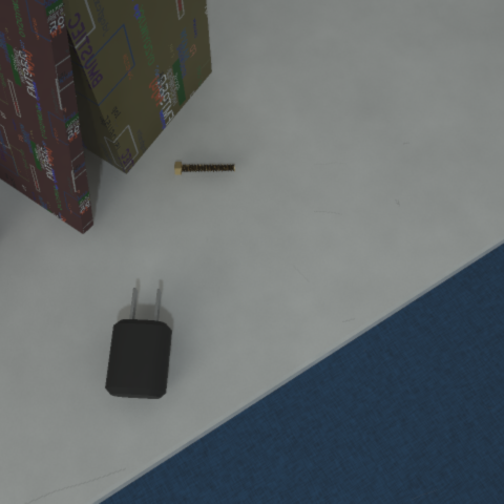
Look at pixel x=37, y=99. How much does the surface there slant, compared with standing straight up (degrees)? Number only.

14

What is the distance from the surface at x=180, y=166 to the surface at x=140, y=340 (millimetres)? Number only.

108

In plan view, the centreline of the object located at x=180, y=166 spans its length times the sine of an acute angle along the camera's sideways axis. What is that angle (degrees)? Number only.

87

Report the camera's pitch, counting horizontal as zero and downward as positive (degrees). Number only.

70

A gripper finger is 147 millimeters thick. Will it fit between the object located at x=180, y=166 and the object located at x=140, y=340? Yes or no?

no

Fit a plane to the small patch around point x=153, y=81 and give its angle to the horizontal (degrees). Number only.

90

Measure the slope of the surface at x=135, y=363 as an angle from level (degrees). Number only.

0

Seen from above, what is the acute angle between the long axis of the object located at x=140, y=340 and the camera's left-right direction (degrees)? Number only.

87

